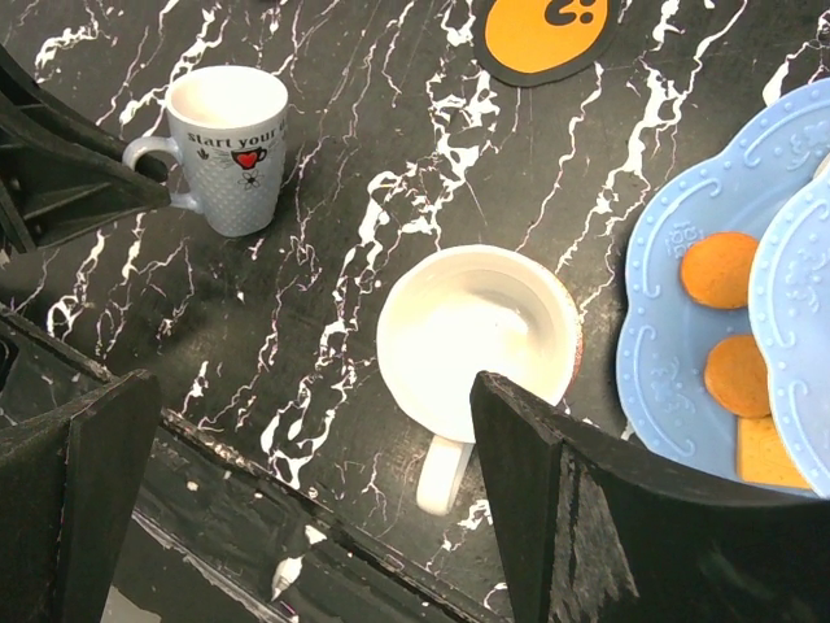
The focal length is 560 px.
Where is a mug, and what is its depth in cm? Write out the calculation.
Location: (223, 100)
Edge pixels: (182, 207), (274, 77)
Size in the image = sqrt((274 - 182)**2 + (207 - 77)**2) = 159 px
True size ~ 9.6 cm
Depth = focal length * true size / size in the image = 560 * 9.6 / 159 = 33.8 cm
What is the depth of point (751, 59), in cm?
31.4
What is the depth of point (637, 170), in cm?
32.7
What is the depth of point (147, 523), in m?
0.399
